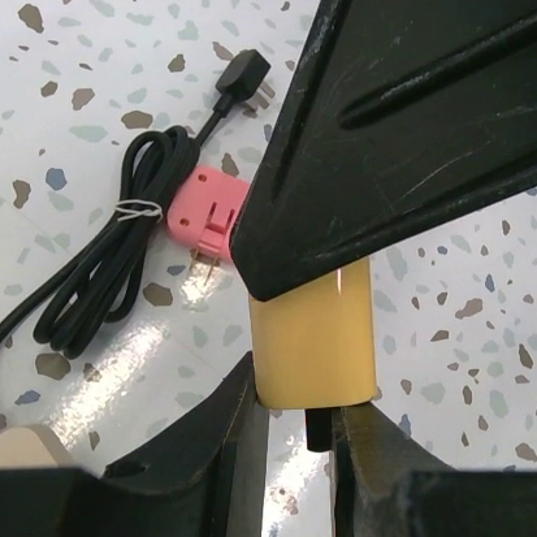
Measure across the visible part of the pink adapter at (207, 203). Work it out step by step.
Actual size ≈ 5.9 cm
Edge pixels: (195, 252), (216, 170)
Size in the image = √((216 - 195)² + (252 - 170)²) = 85 px
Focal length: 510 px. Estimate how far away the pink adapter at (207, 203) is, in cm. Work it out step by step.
Depth = focal length · actual size / size in the image = 510 · 5.9 / 85 = 35.4 cm
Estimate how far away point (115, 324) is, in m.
0.303
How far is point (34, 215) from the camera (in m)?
0.307
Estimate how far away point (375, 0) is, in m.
0.085
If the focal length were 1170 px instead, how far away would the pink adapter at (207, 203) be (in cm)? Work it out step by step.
Depth = focal length · actual size / size in the image = 1170 · 5.9 / 85 = 81.2 cm
